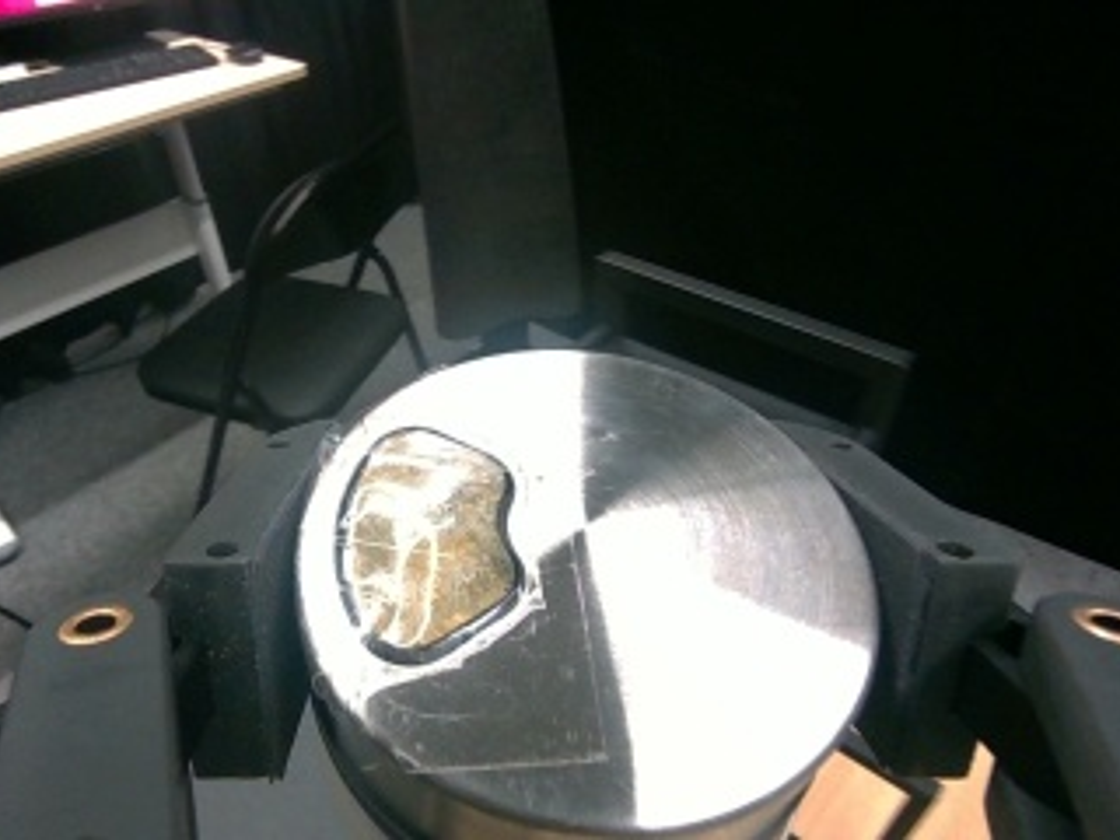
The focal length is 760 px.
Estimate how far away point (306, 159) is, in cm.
234.7
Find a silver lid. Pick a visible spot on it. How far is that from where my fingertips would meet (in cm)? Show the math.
Where the fingertips would meet: pixel (551, 471), depth ~ 11.4 cm
Silver lid: pixel (617, 694), depth ~ 6.7 cm
Ahead = object depth - fingertip depth = 6.7 - 11.4 = -4.7 cm
Right of the fingertips ~ 0.2 cm
Down from the fingertips ~ 1.7 cm
Total distance = sqrt(ahead**2 + right**2 + down**2) = sqrt((-4.7)**2 + 0.2**2 + 1.7**2) = 5.0 cm
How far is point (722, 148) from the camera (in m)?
1.24
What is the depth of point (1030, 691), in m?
0.06
